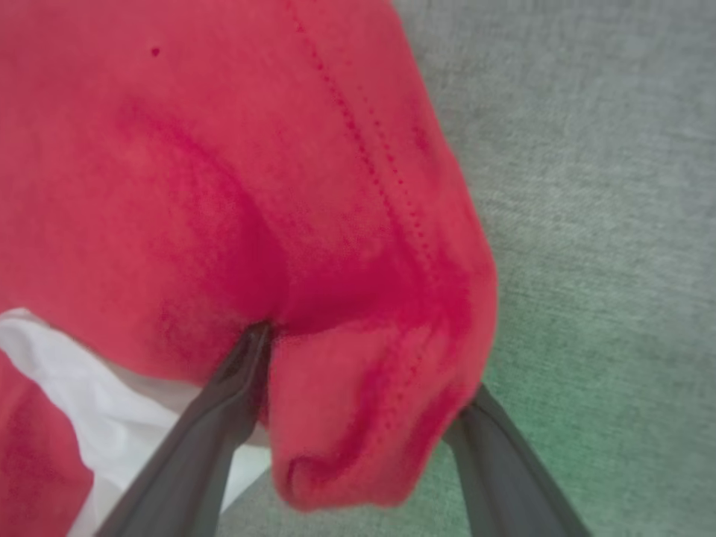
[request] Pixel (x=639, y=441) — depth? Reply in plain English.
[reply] 91 mm from the camera.
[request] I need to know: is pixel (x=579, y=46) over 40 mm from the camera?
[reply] yes
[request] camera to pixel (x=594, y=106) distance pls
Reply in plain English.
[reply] 84 mm or so.
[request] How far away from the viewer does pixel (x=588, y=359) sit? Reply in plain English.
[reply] Depth: 91 mm.
